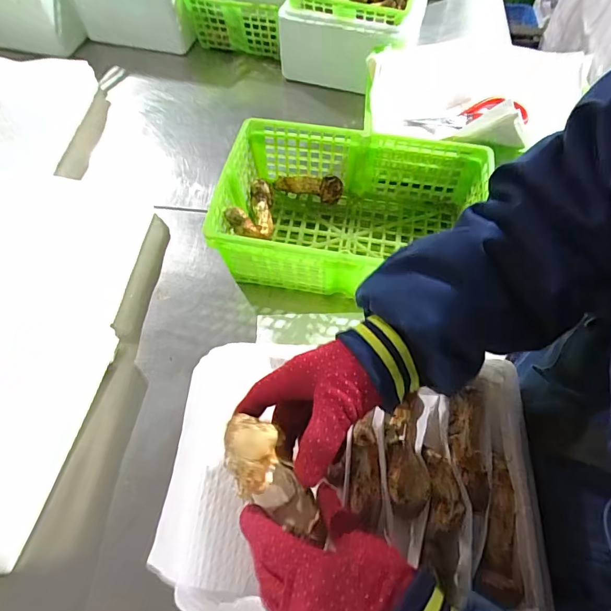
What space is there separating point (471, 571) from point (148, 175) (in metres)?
0.67

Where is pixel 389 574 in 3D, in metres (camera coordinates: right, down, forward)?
(0.050, 0.161, 0.246)

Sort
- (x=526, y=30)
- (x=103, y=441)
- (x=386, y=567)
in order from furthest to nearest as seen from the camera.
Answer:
(x=526, y=30)
(x=103, y=441)
(x=386, y=567)

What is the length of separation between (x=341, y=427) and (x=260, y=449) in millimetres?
61

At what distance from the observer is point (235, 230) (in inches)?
21.20

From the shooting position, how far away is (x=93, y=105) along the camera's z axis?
2.469 feet

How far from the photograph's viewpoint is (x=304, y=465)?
0.28 meters

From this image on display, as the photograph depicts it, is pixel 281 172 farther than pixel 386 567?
Yes

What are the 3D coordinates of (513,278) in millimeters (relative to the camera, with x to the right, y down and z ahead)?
(142, -18, 280)

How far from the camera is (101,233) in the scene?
605 mm

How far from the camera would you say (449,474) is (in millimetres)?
359

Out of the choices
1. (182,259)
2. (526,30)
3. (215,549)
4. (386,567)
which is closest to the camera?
(386,567)

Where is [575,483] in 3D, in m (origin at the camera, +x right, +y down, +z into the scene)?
(0.189, 0.125, 0.289)

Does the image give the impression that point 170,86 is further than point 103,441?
Yes

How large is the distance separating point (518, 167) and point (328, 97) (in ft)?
1.70

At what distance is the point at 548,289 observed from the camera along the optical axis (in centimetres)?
27.8

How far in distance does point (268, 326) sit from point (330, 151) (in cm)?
26.6

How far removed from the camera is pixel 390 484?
346mm

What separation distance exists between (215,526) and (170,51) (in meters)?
0.86

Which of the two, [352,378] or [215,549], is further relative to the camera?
[215,549]

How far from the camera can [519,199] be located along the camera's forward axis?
30.8cm

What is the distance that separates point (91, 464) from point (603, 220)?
570 mm

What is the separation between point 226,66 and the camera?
2.708ft
